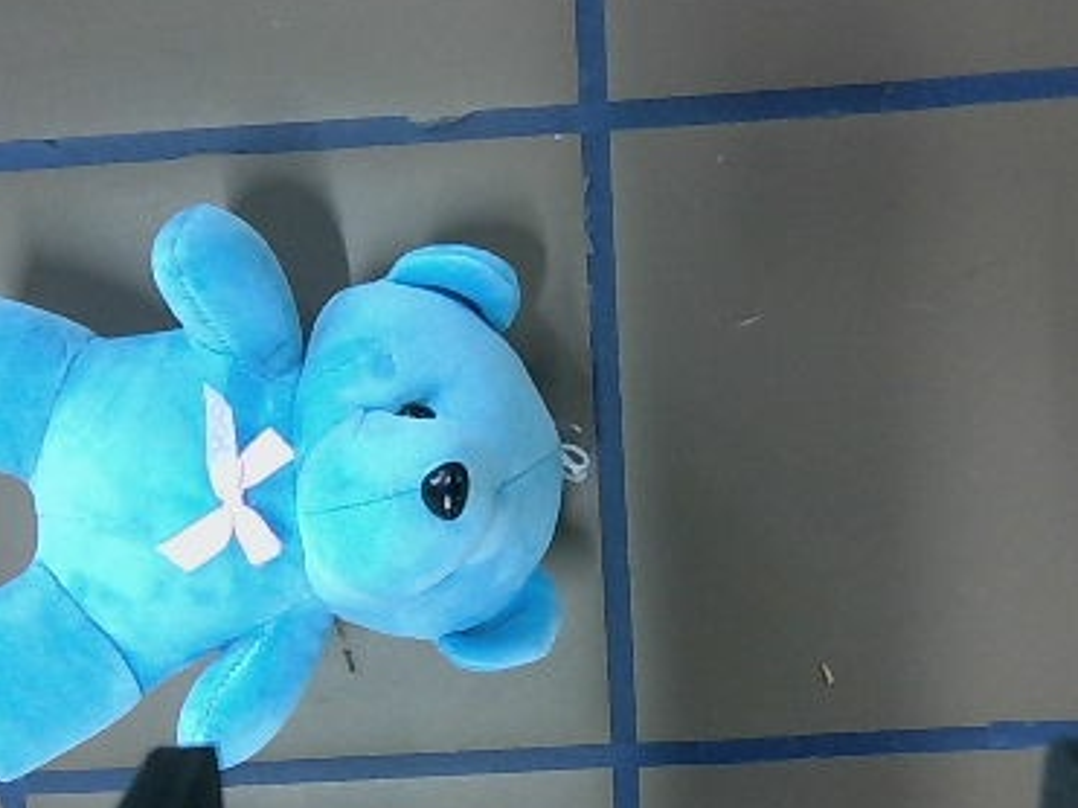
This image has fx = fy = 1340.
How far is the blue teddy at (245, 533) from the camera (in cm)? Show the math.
Real size ≈ 16.9 cm
Edges: (196, 207), (276, 730)
Apparent size = sqrt((276 - 196)^2 + (730 - 207)^2) = 529 px
Distance from the camera = focal length * real size / apparent size = 1340 * 16.9 / 529 = 42.8 cm
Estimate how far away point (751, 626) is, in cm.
48.9
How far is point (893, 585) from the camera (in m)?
0.485
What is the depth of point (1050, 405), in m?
0.473
